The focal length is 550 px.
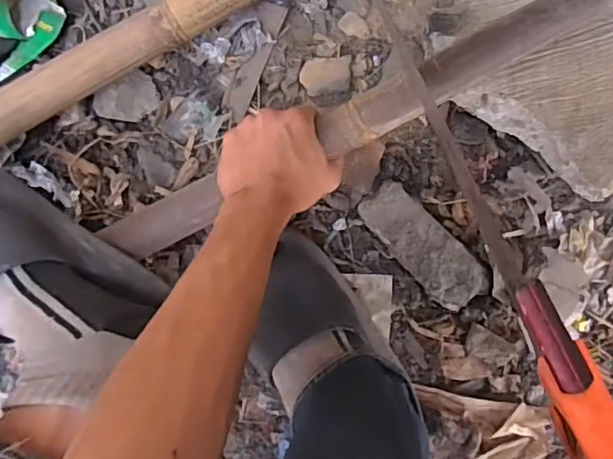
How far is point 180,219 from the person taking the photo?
0.541 m

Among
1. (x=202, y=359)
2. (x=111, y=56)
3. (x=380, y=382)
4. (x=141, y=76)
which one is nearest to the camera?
(x=202, y=359)

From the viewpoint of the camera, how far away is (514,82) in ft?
1.661

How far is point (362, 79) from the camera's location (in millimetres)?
591

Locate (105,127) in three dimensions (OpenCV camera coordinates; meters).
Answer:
(-0.210, -0.115, 0.627)

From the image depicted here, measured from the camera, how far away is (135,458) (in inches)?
12.45

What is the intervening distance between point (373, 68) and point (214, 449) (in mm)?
407

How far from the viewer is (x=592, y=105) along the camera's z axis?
49.5 cm

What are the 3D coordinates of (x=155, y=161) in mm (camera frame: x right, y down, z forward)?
(-155, -78, 615)

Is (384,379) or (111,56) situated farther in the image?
(111,56)

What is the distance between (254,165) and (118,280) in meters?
0.155

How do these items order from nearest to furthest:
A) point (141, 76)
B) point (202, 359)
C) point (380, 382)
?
1. point (202, 359)
2. point (380, 382)
3. point (141, 76)

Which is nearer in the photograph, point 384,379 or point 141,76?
point 384,379

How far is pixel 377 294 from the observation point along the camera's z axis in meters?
0.605

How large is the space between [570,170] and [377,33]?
0.844ft

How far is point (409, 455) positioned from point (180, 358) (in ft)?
0.503

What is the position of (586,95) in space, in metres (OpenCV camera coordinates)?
(0.278, -0.132, 0.496)

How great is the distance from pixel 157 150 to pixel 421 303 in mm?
329

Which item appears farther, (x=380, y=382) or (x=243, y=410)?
(x=243, y=410)

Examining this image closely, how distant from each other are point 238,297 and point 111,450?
4.77 inches

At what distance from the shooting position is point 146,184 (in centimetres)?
62.2

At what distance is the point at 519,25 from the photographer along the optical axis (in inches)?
18.41

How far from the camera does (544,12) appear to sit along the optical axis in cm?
46.0
